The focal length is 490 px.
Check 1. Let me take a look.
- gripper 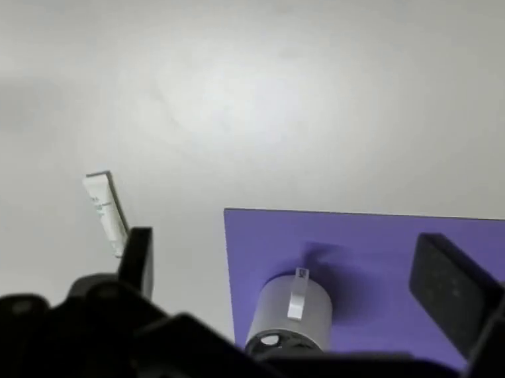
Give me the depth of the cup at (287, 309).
Approx. 50.6 cm.
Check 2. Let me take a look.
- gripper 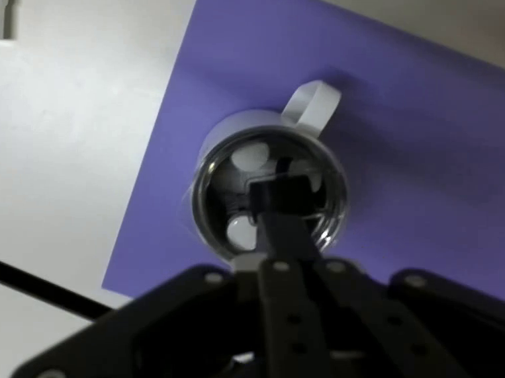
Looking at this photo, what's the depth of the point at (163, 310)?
Approx. 10.4 cm.
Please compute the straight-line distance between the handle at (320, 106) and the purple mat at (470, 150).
Approx. 15.0 cm.
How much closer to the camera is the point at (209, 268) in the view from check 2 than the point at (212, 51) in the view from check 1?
34.5 cm.
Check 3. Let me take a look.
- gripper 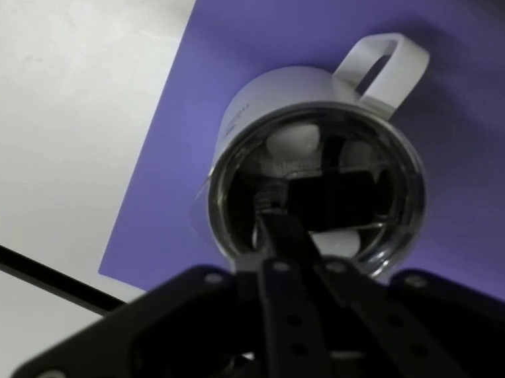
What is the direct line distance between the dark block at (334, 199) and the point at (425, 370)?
Approx. 11.5 cm.
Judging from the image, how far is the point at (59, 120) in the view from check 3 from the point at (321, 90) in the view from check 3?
Approx. 16.6 cm.
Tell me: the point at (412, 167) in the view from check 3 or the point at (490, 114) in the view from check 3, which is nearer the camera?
The point at (412, 167) in the view from check 3.
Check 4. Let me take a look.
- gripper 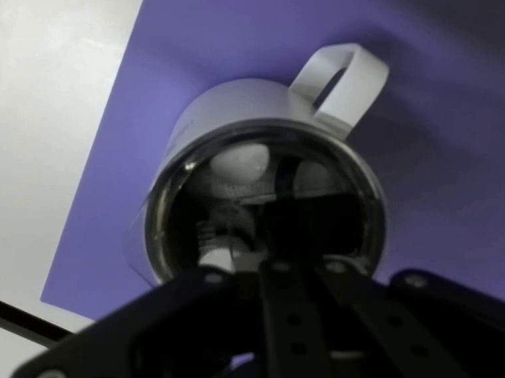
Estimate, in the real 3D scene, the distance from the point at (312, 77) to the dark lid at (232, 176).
Approx. 8.2 cm.
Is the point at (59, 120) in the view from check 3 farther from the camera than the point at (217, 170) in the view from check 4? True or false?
True.
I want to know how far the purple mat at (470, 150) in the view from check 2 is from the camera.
Approx. 36.5 cm.
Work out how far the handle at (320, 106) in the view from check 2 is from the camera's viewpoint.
Approx. 27.0 cm.
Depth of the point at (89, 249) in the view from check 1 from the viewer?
Approx. 61.2 cm.
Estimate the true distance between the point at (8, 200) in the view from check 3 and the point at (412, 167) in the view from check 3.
Approx. 24.6 cm.
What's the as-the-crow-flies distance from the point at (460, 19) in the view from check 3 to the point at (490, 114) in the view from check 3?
Approx. 5.5 cm.
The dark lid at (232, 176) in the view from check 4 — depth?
Approx. 17.2 cm.
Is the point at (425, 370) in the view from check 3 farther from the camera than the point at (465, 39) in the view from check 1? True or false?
False.
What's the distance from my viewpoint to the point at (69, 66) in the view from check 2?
Approx. 33.2 cm.
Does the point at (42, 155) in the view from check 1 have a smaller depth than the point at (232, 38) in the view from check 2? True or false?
False.
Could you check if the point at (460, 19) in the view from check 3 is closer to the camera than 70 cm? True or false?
True.
